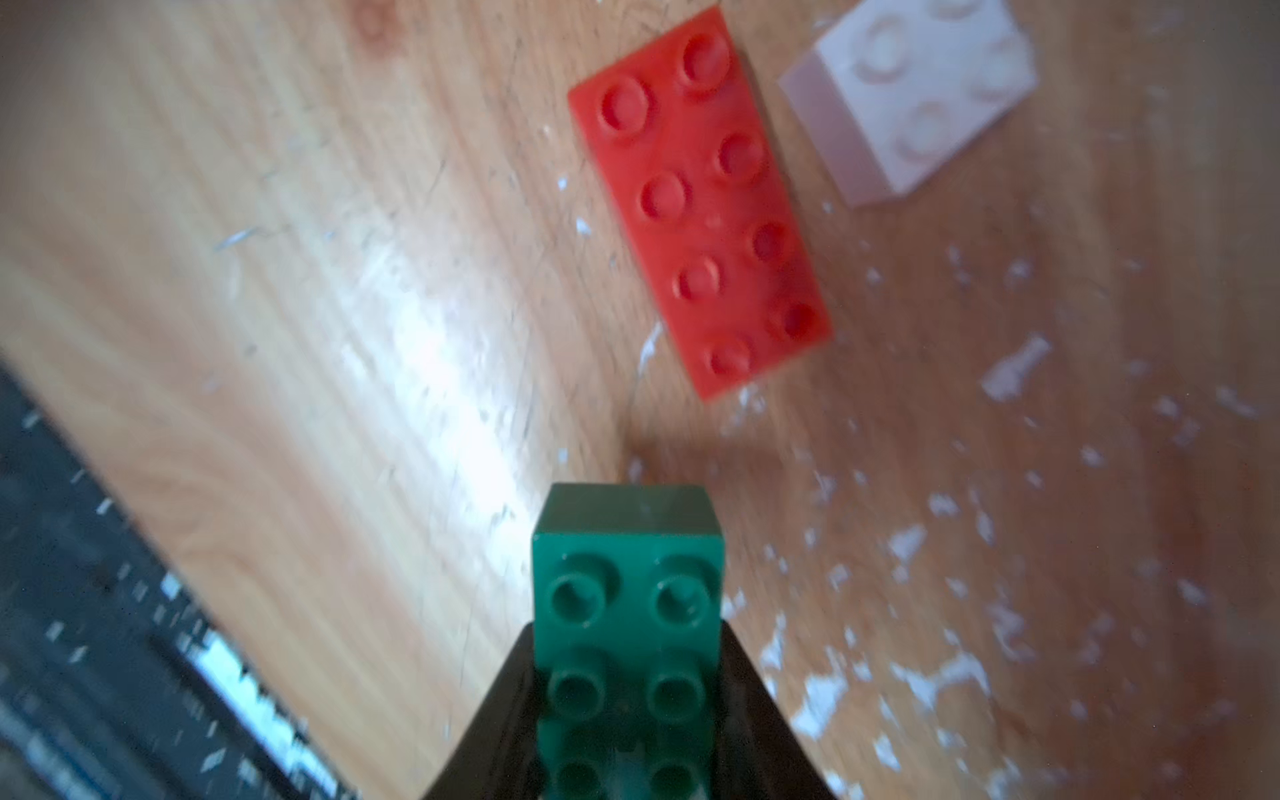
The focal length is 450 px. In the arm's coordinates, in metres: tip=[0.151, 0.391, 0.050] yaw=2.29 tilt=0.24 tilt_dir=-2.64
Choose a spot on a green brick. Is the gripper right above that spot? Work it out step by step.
Green brick: pixel (627, 589)
Going straight down, the gripper lands at: (629, 645)
Gap right in the picture ≈ -0.002 m
Gap up in the picture ≈ 0.024 m
Picture right, in the arm's axes = (cos(yaw), sin(yaw)) = (cos(2.29), sin(2.29)) = (-0.659, 0.752)
Picture up, in the arm's axes = (-sin(yaw), cos(yaw)) = (-0.752, -0.659)
Move = gap right × picture right + gap up × picture up = -0.002 × (-0.659, 0.752) + 0.024 × (-0.752, -0.659) = (-0.017, -0.017) m
New position = tip + move = (0.151, 0.391) + (-0.017, -0.017) = (0.134, 0.374) m
Distance to move = √((-0.017)² + (-0.017)²) = 0.024 m
Lined up (within 0.02 m)? 0.024 ≥ 0.02, so no
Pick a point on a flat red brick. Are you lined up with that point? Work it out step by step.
Flat red brick: pixel (699, 207)
Going straight down, the gripper lands at: (629, 645)
Gap right in the picture ≈ 0.013 m
Gap up in the picture ≈ 0.083 m
Picture right, in the arm's axes = (cos(yaw), sin(yaw)) = (cos(2.29), sin(2.29)) = (-0.659, 0.752)
Picture up, in the arm's axes = (-sin(yaw), cos(yaw)) = (-0.752, -0.659)
Move = gap right × picture right + gap up × picture up = 0.013 × (-0.659, 0.752) + 0.083 × (-0.752, -0.659) = (-0.071, -0.045) m
New position = tip + move = (0.151, 0.391) + (-0.071, -0.045) = (0.080, 0.346) m
Distance to move = √((-0.071)² + (-0.045)²) = 0.084 m
Lined up (within 0.02 m)? 0.084 ≥ 0.02, so no
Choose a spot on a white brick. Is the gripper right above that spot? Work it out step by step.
White brick: pixel (914, 97)
Going straight down, the gripper lands at: (629, 645)
Gap right in the picture ≈ 0.053 m
Gap up in the picture ≈ 0.102 m
Picture right, in the arm's axes = (cos(yaw), sin(yaw)) = (cos(2.29), sin(2.29)) = (-0.659, 0.752)
Picture up, in the arm's axes = (-sin(yaw), cos(yaw)) = (-0.752, -0.659)
Move = gap right × picture right + gap up × picture up = 0.053 × (-0.659, 0.752) + 0.102 × (-0.752, -0.659) = (-0.112, -0.027) m
New position = tip + move = (0.151, 0.391) + (-0.112, -0.027) = (0.039, 0.364) m
Distance to move = √((-0.112)² + (-0.027)²) = 0.115 m
Lined up (within 0.02 m)? 0.115 ≥ 0.02, so no
